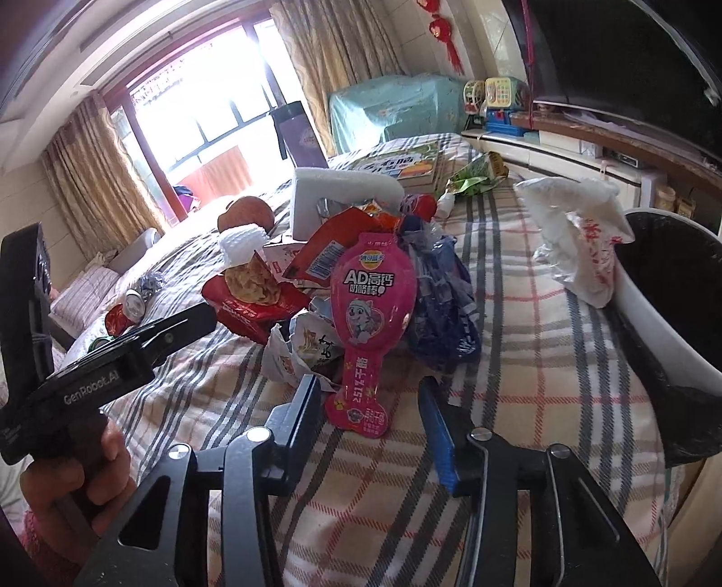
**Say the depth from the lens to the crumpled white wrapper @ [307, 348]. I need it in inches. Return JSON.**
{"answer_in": 5.7}

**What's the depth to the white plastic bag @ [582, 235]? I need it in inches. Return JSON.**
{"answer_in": 5.0}

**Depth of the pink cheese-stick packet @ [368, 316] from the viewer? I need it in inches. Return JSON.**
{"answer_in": 5.3}

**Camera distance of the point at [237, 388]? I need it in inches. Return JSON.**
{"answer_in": 7.7}

